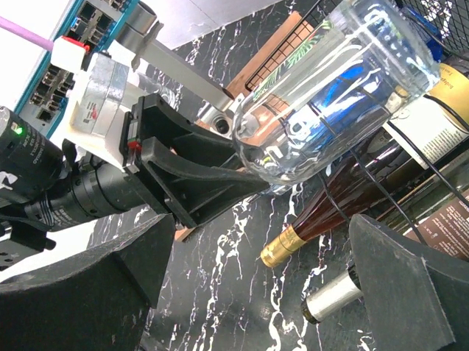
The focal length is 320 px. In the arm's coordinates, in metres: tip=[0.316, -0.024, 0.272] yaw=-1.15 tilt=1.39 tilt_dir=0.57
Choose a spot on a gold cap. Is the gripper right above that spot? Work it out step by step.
Gold cap: pixel (282, 246)
Spot straight below the gripper: (421, 279)
Offset right in the picture ≈ -0.142 m
Offset up in the picture ≈ 0.052 m
Picture right, in the arm's axes = (cos(yaw), sin(yaw)) = (cos(-1.15), sin(-1.15)) = (0.408, -0.913)
Picture up, in the arm's axes = (-sin(yaw), cos(yaw)) = (0.913, 0.408)
Move = offset right * picture right + offset up * picture up = -0.142 * (0.408, -0.913) + 0.052 * (0.913, 0.408) = (-0.010, 0.151) m
Target = tip + move = (0.316, -0.024) + (-0.010, 0.151) = (0.306, 0.127) m
Distance to move = sqrt((-0.010)^2 + 0.151^2) = 0.151 m
Lined up (within 0.02 m)? 0.151 >= 0.02, so no
